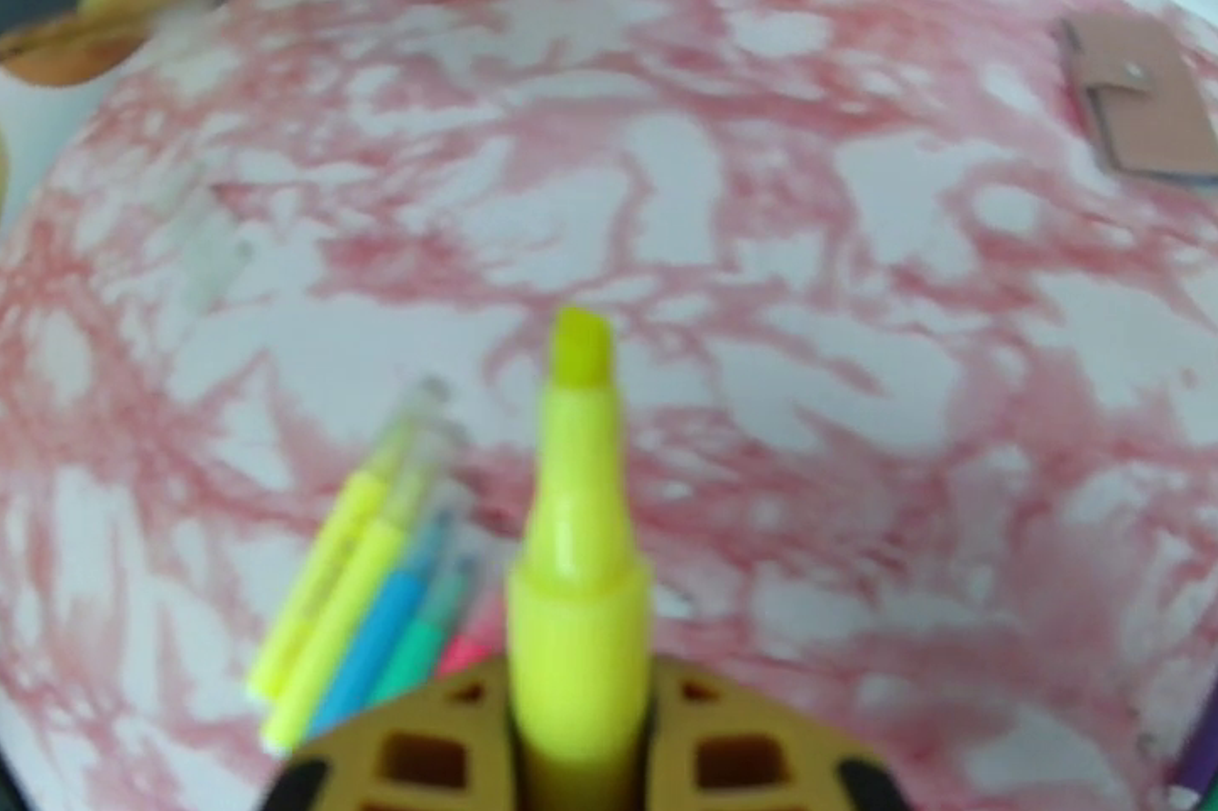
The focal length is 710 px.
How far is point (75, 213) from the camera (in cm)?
37.4
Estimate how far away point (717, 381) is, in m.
0.235
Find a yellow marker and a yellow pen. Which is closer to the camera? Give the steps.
Yellow marker: at (580, 573), depth ≈ 6.5 cm
Yellow pen: at (374, 558), depth ≈ 21.8 cm
Compare the depths: 6.5 < 21.8
Closer to the camera: yellow marker
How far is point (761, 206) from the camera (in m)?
0.259
